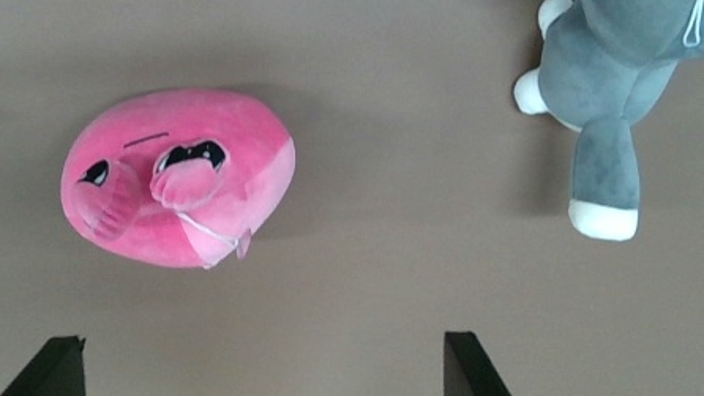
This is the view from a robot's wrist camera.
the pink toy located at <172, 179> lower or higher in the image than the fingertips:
Higher.
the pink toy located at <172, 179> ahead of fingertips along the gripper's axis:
23cm.
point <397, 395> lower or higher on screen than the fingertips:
Lower.
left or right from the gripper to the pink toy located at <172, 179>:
Left.
